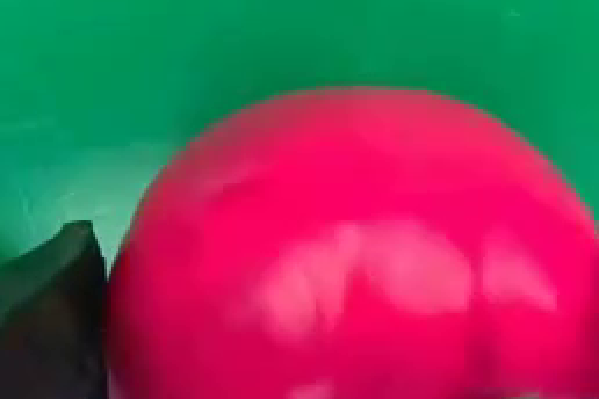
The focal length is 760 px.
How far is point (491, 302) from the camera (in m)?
0.08
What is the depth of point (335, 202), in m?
0.09
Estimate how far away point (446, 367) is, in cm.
8.1
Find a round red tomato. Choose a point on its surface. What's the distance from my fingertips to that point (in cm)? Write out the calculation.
Where the fingertips would meet: pixel (354, 257), depth: about 11.0 cm
Round red tomato: pixel (363, 281), depth: about 8.1 cm
Ahead = object depth - fingertip depth = 8.1 - 11.0 = -2.9 cm
Right of the fingertips: about -0.2 cm
Down from the fingertips: about -0.2 cm
Straight-line distance = sqrt(ahead^2 + right^2 + down^2) = sqrt((-2.9)^2 + (-0.2)^2 + (-0.2)^2) = 2.9 cm
